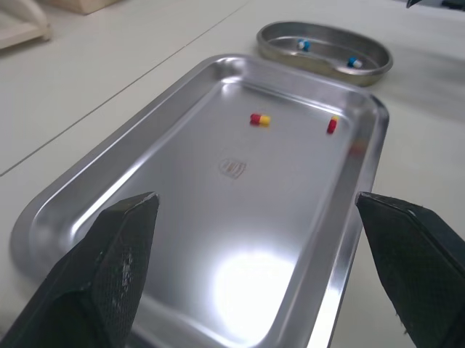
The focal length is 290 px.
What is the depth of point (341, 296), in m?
0.16
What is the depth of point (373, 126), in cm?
26.9
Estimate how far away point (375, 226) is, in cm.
9.0
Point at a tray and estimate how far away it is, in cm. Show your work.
Position in the image: (333, 45)
Endpoints: (260, 31), (389, 68)
Apparent size = sqrt((389 - 260)**2 + (68 - 31)**2) = 134 px
Actual size ~ 17.1 cm
Depth = focal length * actual size / apparent size = 290 * 17.1 / 134 = 37.0 cm
